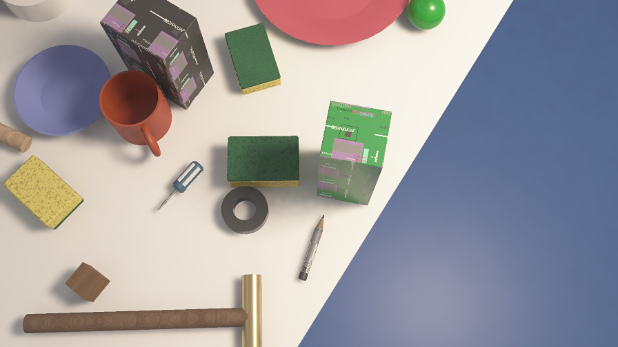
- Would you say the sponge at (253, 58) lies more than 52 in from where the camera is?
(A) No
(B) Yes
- A
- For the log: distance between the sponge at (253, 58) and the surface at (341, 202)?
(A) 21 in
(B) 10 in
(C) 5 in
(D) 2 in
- B
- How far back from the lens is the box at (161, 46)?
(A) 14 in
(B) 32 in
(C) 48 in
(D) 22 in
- B
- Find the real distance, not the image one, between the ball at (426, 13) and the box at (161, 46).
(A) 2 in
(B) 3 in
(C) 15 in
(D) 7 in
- C
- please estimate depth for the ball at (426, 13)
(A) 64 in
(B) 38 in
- B
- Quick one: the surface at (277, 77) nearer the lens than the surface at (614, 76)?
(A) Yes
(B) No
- A
